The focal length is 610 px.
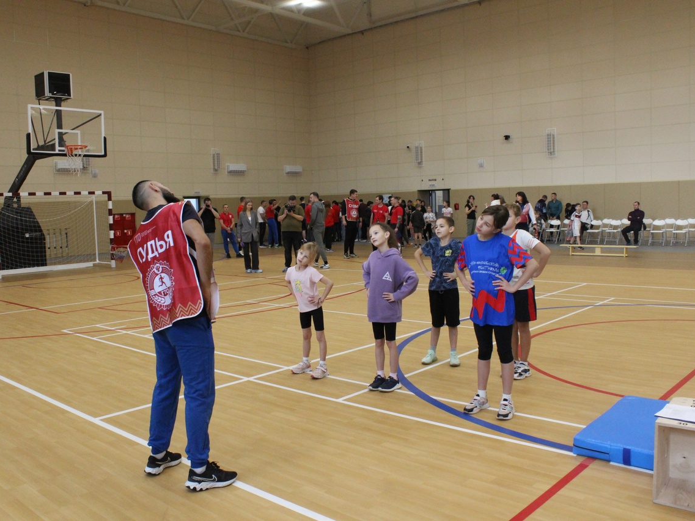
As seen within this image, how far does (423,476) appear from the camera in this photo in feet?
12.3

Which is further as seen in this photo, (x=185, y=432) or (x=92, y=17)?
(x=92, y=17)

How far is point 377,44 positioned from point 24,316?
19991 millimetres

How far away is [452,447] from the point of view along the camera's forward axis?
13.7 feet

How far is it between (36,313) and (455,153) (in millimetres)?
17634

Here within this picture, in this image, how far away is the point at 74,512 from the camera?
3.36m

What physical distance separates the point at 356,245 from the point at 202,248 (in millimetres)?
19878

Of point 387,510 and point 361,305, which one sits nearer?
point 387,510

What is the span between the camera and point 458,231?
2488cm

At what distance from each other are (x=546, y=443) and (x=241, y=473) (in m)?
2.06

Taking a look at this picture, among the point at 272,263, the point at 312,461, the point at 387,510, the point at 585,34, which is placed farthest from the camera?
the point at 585,34

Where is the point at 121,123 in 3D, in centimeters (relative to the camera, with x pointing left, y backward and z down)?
(816, -2179, -496)

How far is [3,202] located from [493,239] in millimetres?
15315

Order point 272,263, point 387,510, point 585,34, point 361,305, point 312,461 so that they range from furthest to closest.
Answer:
point 585,34 > point 272,263 > point 361,305 > point 312,461 > point 387,510

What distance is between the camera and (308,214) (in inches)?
743

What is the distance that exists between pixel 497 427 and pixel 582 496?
44.1 inches

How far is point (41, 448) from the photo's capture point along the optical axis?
4.33 m

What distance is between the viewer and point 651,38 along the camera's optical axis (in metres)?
19.7

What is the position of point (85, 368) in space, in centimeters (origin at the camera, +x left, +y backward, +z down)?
(283, -652, 117)

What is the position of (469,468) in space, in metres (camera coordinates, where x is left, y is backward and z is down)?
(-0.76, -3.84, 1.30)

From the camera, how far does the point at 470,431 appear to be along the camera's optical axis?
4.47 meters

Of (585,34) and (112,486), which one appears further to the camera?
(585,34)

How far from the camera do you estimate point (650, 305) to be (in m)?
9.39
